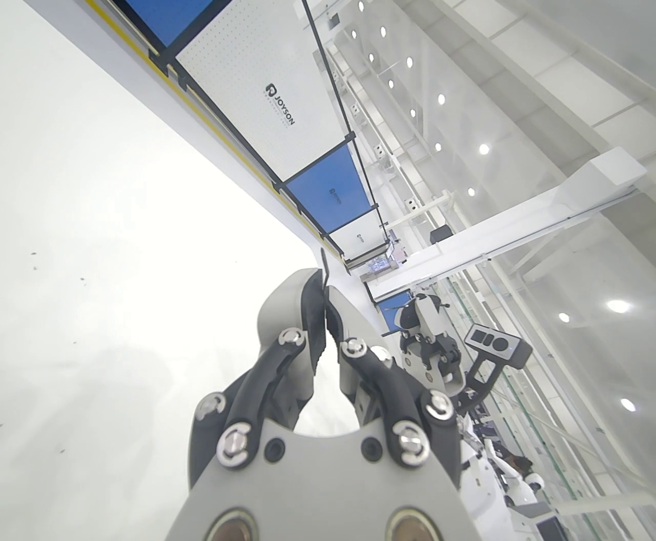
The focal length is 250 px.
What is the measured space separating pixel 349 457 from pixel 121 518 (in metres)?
0.186

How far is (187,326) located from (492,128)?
4.556m

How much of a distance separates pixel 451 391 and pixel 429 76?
5.377 meters

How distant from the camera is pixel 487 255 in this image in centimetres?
289.8

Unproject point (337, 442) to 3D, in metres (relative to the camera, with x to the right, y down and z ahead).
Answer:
(0.004, 0.043, 0.064)

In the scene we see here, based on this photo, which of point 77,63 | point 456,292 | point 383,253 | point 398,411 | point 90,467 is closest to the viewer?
point 398,411

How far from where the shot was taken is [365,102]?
5258 mm

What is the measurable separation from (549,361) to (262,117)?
5.487 meters

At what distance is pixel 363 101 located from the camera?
5.267 metres

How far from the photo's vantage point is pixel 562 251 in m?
3.163

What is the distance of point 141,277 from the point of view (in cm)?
22.4

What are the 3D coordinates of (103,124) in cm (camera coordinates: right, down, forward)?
(-24.1, -17.8, 24.8)

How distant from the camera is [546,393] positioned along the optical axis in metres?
4.076

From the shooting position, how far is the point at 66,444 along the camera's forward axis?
13.1 centimetres

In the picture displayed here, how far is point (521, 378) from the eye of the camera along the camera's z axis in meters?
4.389

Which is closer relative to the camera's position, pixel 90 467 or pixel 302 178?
pixel 90 467

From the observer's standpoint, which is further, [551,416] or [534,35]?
[551,416]
